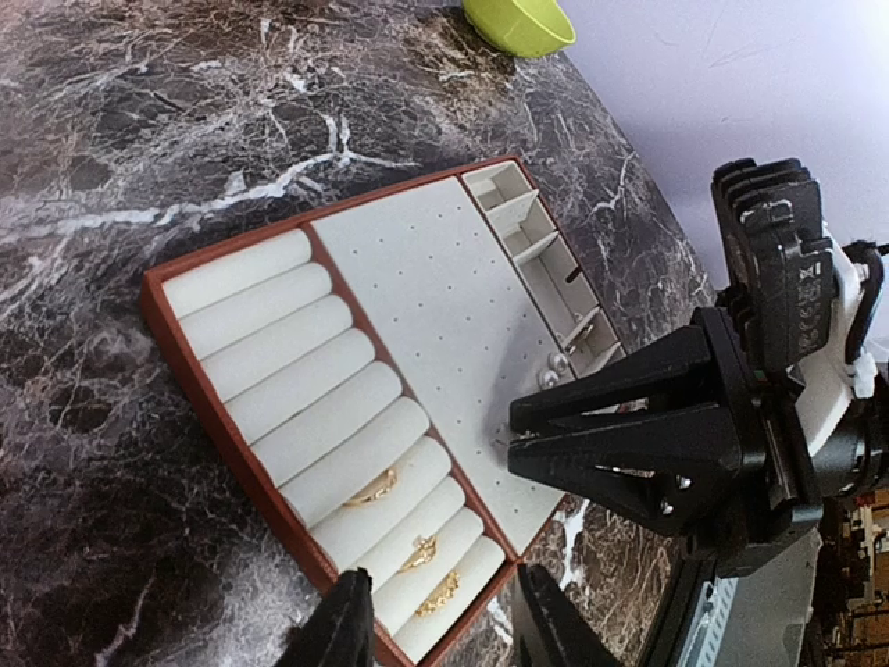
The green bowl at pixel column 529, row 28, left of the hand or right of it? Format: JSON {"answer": "right"}
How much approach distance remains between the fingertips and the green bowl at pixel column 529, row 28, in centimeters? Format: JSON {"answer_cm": 31.6}
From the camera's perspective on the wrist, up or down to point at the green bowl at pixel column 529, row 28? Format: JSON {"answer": "up"}
